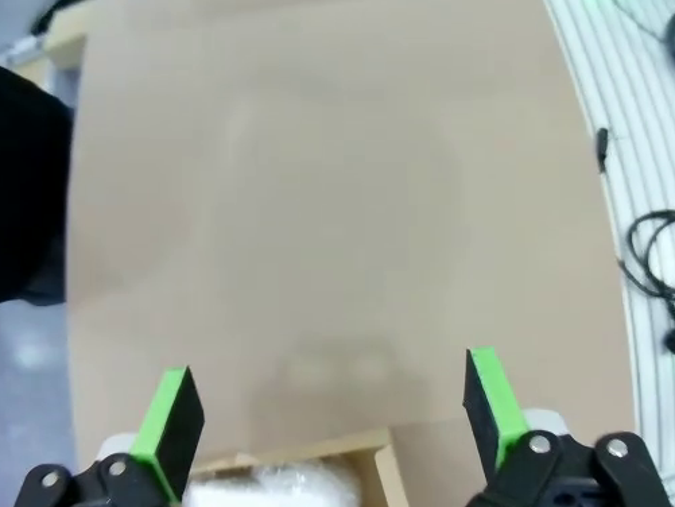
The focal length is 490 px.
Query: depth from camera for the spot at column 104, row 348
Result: Somewhere near 48.3 cm.
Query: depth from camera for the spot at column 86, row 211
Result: Somewhere near 51.4 cm.
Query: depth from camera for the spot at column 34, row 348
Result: Somewhere near 149.0 cm.
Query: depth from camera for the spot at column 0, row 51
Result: Somewhere near 168.0 cm.
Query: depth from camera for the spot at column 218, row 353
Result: Somewhere near 47.1 cm.
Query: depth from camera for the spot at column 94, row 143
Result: Somewhere near 52.9 cm.
